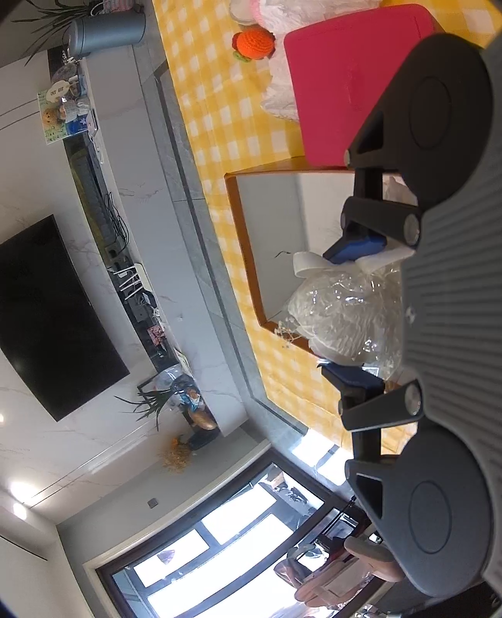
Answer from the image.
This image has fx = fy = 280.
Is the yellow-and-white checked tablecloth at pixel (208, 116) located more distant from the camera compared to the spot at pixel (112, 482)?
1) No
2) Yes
1) No
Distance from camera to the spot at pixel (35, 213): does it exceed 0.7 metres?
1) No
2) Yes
2) Yes
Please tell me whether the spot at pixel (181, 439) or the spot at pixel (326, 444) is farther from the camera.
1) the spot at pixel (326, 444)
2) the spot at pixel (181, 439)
2) the spot at pixel (181, 439)
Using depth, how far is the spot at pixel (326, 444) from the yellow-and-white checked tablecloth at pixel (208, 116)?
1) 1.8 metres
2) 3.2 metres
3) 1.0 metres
1) 1.8 metres
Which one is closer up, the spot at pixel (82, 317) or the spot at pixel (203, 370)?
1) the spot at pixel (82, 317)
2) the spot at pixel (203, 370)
1) the spot at pixel (82, 317)
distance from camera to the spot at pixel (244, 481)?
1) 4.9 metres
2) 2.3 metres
2) 2.3 metres
